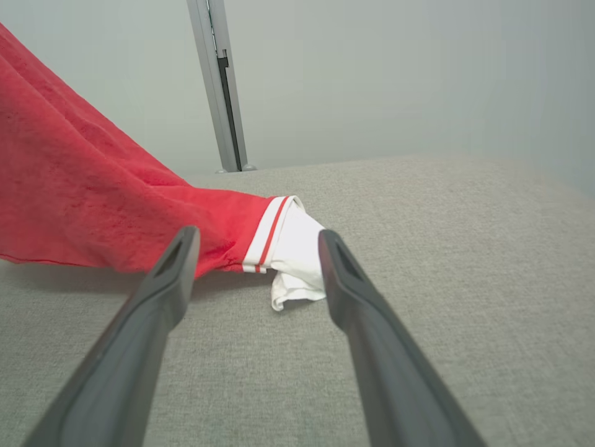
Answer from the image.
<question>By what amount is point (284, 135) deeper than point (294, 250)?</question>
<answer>484 millimetres</answer>
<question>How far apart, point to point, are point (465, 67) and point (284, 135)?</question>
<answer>393 millimetres</answer>
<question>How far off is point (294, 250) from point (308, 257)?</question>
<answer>12 millimetres</answer>
